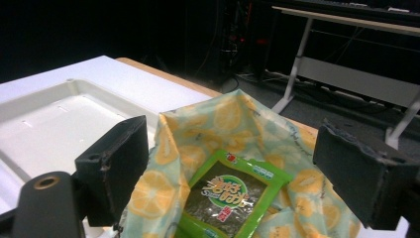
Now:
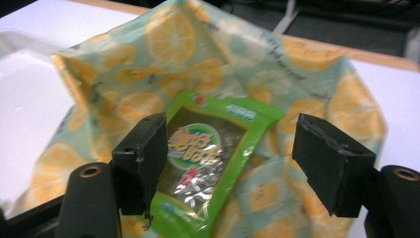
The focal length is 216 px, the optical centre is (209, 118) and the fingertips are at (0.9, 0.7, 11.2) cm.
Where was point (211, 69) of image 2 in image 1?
[239, 137]
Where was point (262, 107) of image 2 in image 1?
[277, 170]
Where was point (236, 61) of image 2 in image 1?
[267, 136]
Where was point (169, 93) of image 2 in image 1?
[209, 149]
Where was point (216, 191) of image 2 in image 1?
[245, 227]
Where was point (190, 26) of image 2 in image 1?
[239, 108]
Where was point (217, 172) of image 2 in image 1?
[245, 213]
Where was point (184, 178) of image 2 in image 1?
[221, 214]
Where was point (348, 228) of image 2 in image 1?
out of view
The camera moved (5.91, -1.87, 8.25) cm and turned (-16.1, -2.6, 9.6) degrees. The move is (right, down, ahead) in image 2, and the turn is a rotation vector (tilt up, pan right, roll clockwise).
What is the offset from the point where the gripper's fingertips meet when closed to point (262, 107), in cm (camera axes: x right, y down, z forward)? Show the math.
Match in image 1: (277, 170)
Lens distortion: small
With the camera's turn undone = (277, 170) rotated by (16.1, 2.6, -9.6) degrees = (289, 96)
Shift in x = 289 - 262 = 27 px
Pixels from centre = 289 - 209 = 80 px
Depth = (focal length × move right - pixels from centre × move ahead) / shift = (216 × 5.91 - 80 × 8.25) / 27 = (1276.56 - 660) / 27 = 616.56 / 27 = 22.8 cm
Right of the camera = (x - centre x) × depth / focal length = (262 - 209) × 22.8 / 216 = 5.6 cm
Down from the camera = (y - centre y) × depth / focal length = (107 - 118) × 22.8 / 216 = -1.2 cm
Offset = (right, down, depth) - fingertips = (5.6, -1.2, 22.8) - (0.9, 0.7, 11.2) = (4.7, -1.9, 11.6) cm
Is that point where the fingertips would close? no
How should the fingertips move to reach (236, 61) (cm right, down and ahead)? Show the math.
Match in image 1: (267, 136)
Lens distortion: small
With the camera's turn undone = (267, 136) rotated by (16.1, 2.6, -9.6) degrees = (276, 64)
Shift in x = 276 - 236 = 40 px
Pixels from centre = 276 - 209 = 67 px
Depth = (focal length × move right - pixels from centre × move ahead) / shift = (216 × 5.91 - 67 × 8.25) / 40 = (1276.56 - 552.75) / 40 = 723.81 / 40 = 18.1 cm
Right of the camera = (x - centre x) × depth / focal length = (236 - 209) × 18.1 / 216 = 2.3 cm
Down from the camera = (y - centre y) × depth / focal length = (61 - 118) × 18.1 / 216 = -4.8 cm
Offset = (right, down, depth) - fingertips = (2.3, -4.8, 18.1) - (0.9, 0.7, 11.2) = (1.4, -5.5, 6.9) cm
Is that point where the fingertips would close? no
